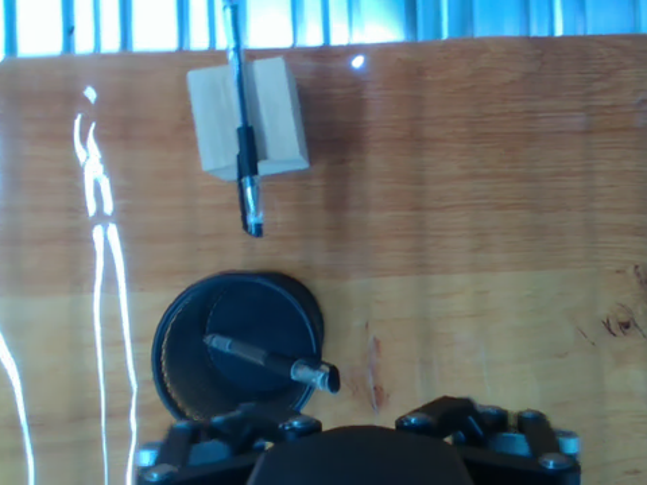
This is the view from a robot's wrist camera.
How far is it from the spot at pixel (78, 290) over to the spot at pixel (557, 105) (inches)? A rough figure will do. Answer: 14
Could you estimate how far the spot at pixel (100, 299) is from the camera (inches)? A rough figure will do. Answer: 17
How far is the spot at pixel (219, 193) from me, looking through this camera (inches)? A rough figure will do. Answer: 17
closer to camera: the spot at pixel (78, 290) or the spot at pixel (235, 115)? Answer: spot at pixel (235, 115)
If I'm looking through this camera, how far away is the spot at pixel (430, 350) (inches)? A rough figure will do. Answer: 17
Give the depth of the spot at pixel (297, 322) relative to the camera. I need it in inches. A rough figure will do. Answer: 16
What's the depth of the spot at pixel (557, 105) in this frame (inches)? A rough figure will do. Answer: 16
